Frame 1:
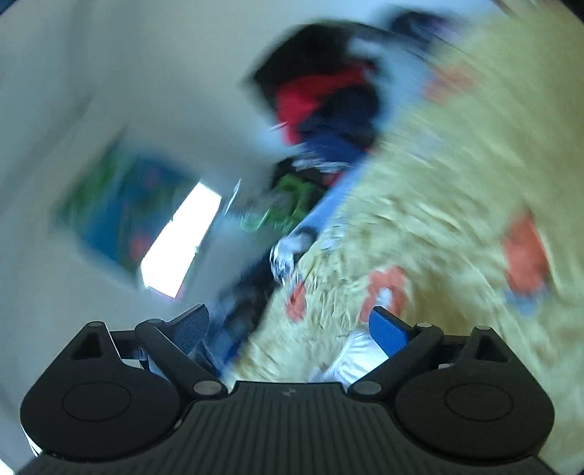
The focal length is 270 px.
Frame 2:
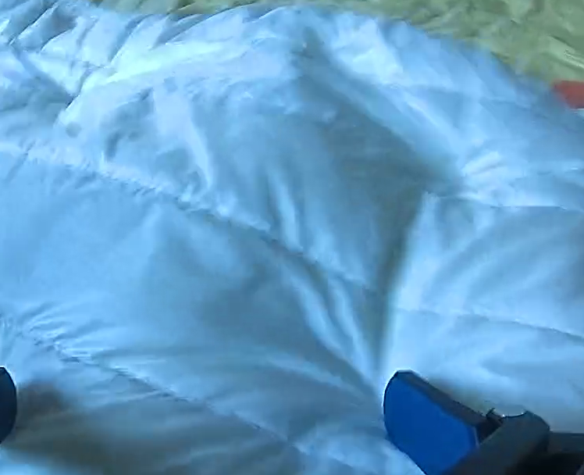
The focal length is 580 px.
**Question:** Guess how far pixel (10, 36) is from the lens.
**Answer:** roughly 1 ft

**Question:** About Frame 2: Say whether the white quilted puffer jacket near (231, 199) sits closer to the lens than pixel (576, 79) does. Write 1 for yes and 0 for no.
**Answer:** 1

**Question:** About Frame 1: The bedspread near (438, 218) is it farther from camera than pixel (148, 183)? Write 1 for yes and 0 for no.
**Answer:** 0

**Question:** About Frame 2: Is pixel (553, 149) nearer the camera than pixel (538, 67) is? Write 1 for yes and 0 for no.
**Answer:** 1

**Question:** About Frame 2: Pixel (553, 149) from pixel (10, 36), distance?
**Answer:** roughly 1 ft

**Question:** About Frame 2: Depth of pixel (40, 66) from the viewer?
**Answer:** roughly 1 ft

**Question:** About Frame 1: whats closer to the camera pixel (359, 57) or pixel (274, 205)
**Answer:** pixel (359, 57)

